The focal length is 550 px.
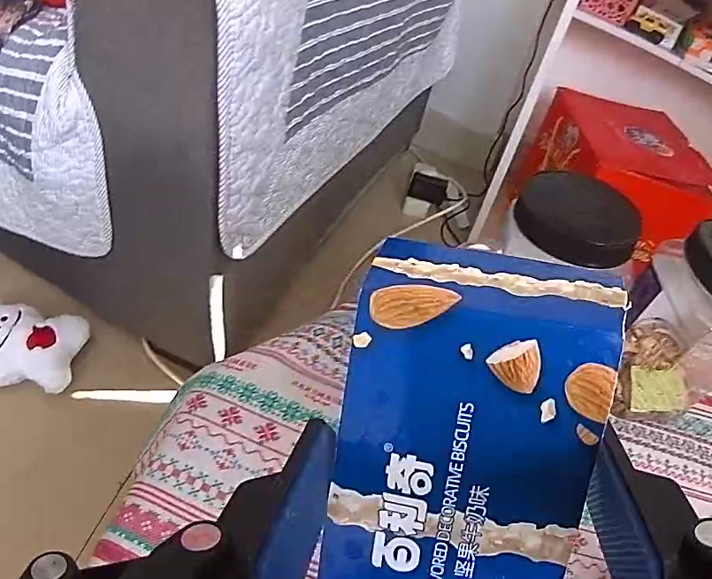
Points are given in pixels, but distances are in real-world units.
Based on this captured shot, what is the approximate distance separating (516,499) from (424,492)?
0.062 ft

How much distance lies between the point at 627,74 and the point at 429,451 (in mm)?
1160

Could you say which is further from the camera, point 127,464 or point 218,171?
point 127,464

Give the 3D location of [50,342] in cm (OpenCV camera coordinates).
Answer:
(-39.0, 6.3, 61.1)

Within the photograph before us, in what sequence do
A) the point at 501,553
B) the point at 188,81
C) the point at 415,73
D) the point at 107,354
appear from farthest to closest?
the point at 415,73 → the point at 107,354 → the point at 188,81 → the point at 501,553

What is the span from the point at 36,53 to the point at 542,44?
3.080ft

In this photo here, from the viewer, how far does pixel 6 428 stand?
22.32 inches

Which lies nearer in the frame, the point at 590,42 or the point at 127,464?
the point at 127,464

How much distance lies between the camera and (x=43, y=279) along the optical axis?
0.727 m

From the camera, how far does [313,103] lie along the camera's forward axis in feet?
1.818

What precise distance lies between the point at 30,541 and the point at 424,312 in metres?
0.607

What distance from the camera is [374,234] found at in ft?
3.156

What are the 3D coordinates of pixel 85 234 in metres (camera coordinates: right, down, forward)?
(-0.312, -0.062, 0.567)

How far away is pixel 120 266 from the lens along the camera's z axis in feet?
1.955

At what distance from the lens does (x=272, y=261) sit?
67.6 cm

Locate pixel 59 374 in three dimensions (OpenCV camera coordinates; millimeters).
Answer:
(-376, 102, 606)

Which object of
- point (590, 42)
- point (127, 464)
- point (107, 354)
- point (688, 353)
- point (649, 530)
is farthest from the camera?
point (590, 42)

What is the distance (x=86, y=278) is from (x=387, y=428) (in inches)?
25.58

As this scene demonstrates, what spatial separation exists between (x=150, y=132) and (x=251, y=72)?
11.0cm

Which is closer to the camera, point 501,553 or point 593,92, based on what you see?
point 501,553

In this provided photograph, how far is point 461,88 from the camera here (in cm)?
114.1

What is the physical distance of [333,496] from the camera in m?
0.112

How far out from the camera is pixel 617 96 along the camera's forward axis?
3.391 feet
